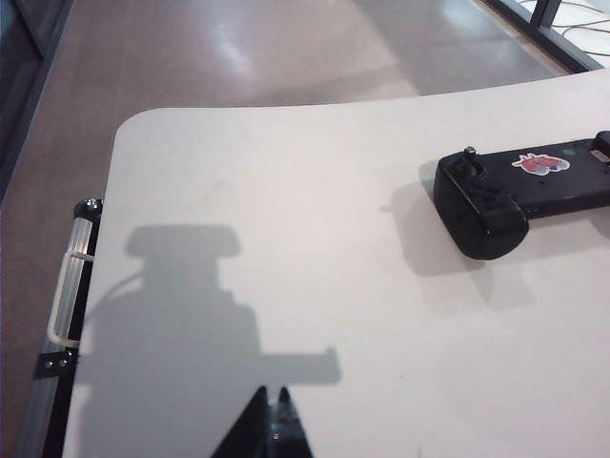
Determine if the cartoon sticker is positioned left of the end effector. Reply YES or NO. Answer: NO
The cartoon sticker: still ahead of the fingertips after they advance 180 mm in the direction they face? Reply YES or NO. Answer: YES
